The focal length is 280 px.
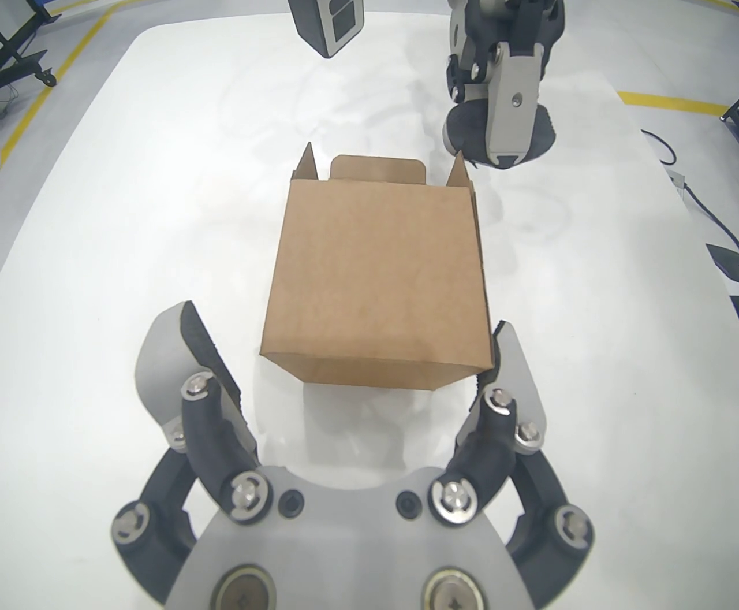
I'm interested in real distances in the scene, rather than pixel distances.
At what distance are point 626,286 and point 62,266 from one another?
432 millimetres

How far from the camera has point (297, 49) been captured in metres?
0.300

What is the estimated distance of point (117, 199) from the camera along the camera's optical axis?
22.5cm

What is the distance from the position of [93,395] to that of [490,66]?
0.295 m

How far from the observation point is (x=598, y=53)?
127.6 centimetres

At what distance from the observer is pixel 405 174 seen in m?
0.214

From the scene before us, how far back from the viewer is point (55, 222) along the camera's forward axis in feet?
0.715

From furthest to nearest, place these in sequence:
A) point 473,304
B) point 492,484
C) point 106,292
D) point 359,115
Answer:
point 359,115
point 106,292
point 473,304
point 492,484

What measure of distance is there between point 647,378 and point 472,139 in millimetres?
190

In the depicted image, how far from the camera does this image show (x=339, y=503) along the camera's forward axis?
0.057 meters

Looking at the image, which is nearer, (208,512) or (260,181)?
(208,512)

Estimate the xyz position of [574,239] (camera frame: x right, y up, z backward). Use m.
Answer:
(0.173, 0.055, -0.209)

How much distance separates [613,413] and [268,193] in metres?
0.288

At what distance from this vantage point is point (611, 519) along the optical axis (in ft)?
0.458

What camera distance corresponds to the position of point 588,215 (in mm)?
218

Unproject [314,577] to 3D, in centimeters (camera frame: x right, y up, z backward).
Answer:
(-0.7, -4.7, -4.6)

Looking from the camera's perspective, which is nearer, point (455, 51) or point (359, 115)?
point (455, 51)

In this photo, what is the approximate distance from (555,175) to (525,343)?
165mm

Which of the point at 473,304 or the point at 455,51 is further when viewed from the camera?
the point at 455,51

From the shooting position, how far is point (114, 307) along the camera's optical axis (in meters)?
0.189

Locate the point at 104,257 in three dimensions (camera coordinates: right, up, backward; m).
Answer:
(-0.193, 0.041, -0.205)

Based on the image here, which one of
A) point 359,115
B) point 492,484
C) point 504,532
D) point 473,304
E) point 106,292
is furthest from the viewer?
point 359,115

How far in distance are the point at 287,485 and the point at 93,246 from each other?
0.258 m
